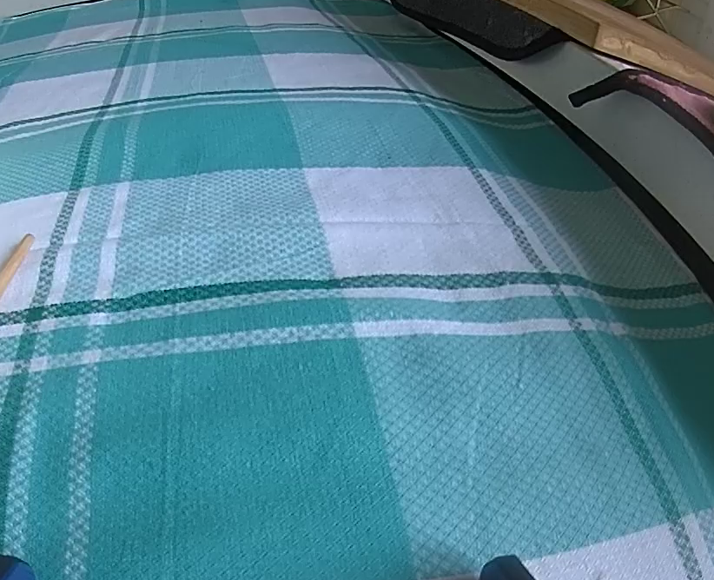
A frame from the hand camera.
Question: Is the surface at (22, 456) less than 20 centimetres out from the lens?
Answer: yes

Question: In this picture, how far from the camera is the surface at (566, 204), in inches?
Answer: Looks like 9.6 inches.

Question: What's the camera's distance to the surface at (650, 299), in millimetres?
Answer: Maybe 199 millimetres.

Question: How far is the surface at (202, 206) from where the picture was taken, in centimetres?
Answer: That's 19.9 centimetres.

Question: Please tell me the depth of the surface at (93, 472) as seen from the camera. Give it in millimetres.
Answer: Somewhere near 110 millimetres.

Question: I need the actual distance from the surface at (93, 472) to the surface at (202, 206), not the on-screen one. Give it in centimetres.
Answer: It's about 11.6 centimetres.

